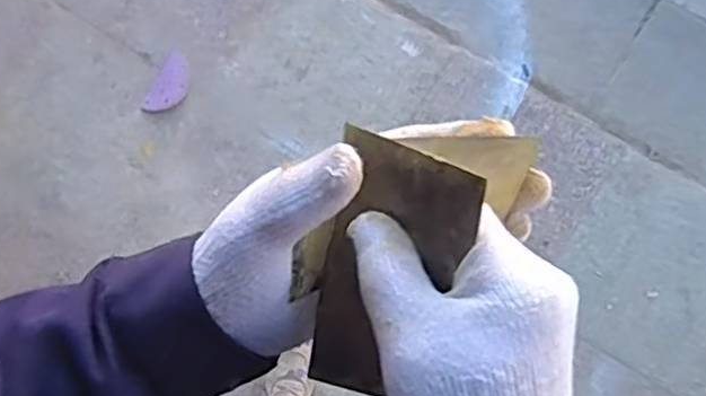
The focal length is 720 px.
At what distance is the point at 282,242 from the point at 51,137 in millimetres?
1422

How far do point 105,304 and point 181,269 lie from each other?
1.68 inches

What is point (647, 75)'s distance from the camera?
4.878 ft

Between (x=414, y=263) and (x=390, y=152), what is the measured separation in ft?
0.163

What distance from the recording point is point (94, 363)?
334 millimetres

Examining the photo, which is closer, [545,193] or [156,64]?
[545,193]

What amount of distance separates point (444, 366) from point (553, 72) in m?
1.303

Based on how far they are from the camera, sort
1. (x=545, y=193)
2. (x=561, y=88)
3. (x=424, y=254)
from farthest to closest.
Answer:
(x=561, y=88) → (x=545, y=193) → (x=424, y=254)

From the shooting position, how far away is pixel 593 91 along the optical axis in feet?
4.867

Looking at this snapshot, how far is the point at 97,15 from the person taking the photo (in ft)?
5.212

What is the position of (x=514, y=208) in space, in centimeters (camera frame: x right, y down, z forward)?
(8.2, 0.5, 36.4)

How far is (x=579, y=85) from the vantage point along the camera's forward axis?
148.7 cm

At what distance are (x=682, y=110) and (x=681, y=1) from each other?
23.7 centimetres

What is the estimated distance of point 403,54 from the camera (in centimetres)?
154.7

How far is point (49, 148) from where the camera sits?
5.098ft

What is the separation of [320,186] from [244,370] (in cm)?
14.7

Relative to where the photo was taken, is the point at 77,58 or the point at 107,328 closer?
the point at 107,328

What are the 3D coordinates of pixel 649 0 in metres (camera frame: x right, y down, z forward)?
(0.621, -0.415, 1.523)

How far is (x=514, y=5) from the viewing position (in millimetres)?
1533

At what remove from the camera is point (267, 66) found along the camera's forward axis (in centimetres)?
157.0

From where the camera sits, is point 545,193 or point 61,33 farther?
point 61,33

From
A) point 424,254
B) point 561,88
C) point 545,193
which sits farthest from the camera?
point 561,88

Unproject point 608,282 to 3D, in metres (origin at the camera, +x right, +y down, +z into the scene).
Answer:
(0.494, 0.164, 1.402)
